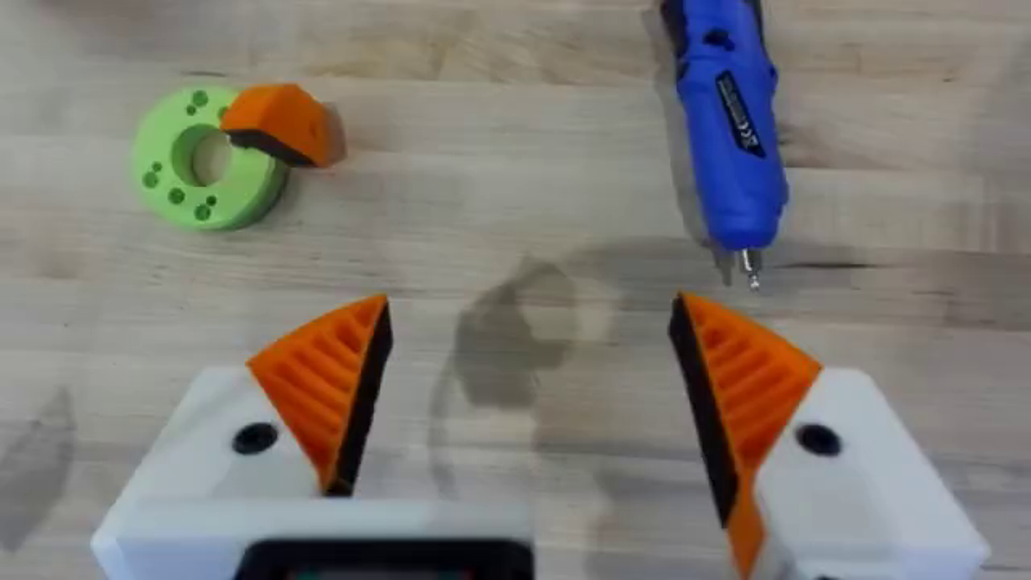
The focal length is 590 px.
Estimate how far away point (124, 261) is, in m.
0.376
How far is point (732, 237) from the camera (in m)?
0.321
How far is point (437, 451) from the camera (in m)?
0.363
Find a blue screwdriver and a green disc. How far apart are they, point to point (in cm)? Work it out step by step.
Blue screwdriver: pixel (714, 26), depth ~ 32.2 cm
Green disc: pixel (223, 203), depth ~ 35.3 cm
Gap across the image ~ 29.9 cm
Depth gap = 35.3 - 32.2 = 3.1 cm
Total distance = sqrt(gap across the image**2 + depth gap**2) = sqrt(29.9**2 + 3.1**2) = 30.1 cm
